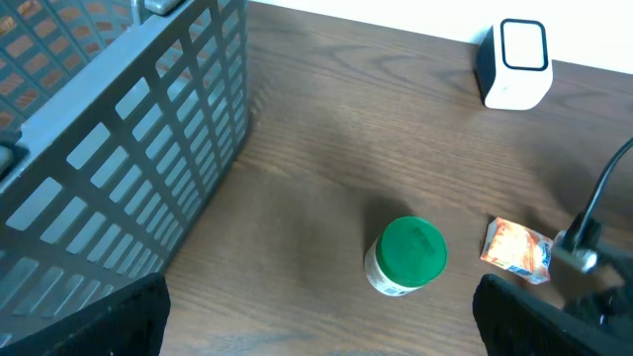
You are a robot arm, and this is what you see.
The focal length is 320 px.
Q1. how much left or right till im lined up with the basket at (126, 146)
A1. 11.5 centimetres to the left.

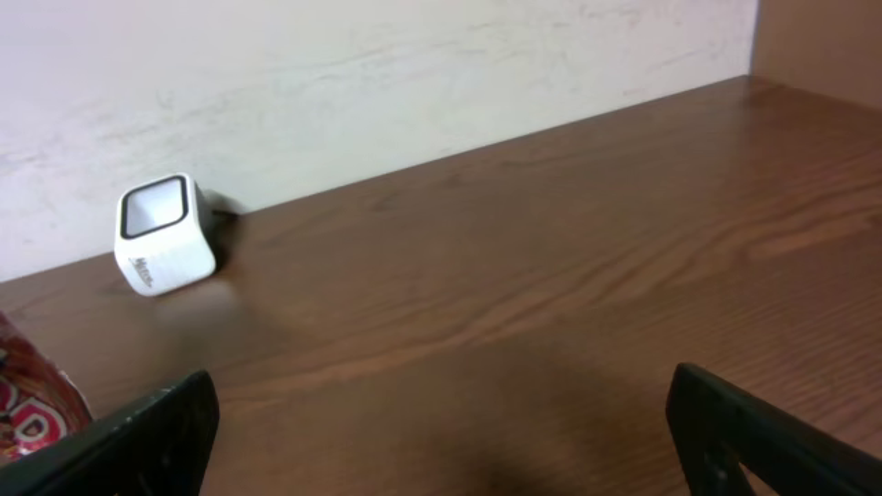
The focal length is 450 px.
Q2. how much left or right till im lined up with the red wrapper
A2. 21.1 centimetres to the left.

